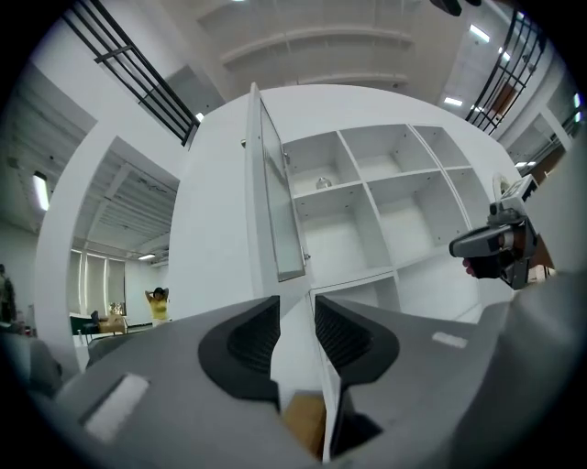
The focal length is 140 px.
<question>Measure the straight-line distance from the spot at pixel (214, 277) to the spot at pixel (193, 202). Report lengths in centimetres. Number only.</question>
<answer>63.6</answer>
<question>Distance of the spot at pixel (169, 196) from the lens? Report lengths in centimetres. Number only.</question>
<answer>134.9</answer>
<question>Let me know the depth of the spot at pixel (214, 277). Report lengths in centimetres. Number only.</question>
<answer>73.6</answer>
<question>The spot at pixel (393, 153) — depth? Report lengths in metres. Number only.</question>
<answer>0.685</answer>
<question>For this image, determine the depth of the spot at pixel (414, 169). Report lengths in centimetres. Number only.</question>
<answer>56.1</answer>
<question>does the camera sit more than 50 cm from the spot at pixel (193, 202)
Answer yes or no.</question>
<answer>Yes</answer>
